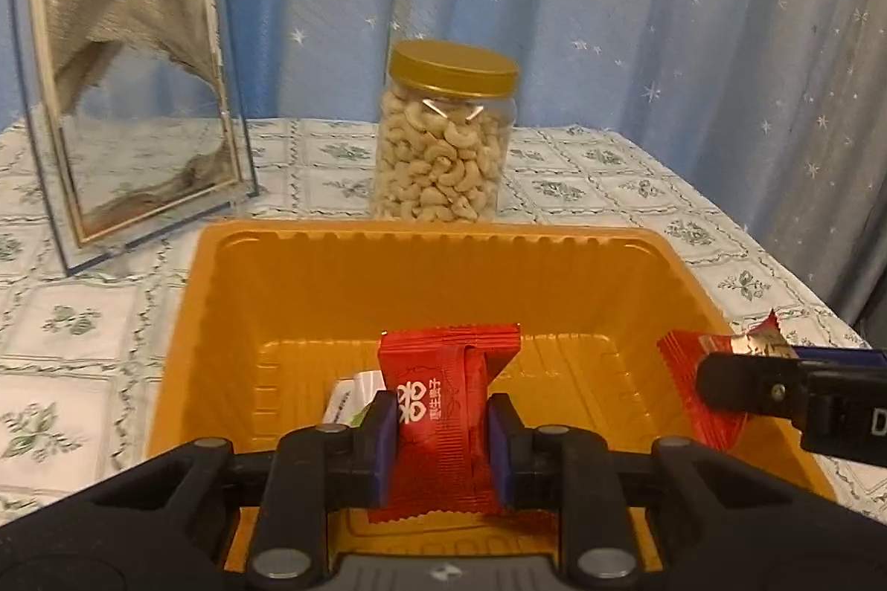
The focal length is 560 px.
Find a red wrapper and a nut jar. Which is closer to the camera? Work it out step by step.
Red wrapper: pixel (440, 371), depth ≈ 15.4 cm
Nut jar: pixel (449, 113), depth ≈ 36.3 cm
Comparison: 15.4 < 36.3
Closer: red wrapper
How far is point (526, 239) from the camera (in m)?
0.307
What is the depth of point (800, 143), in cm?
95.9
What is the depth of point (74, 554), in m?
0.052
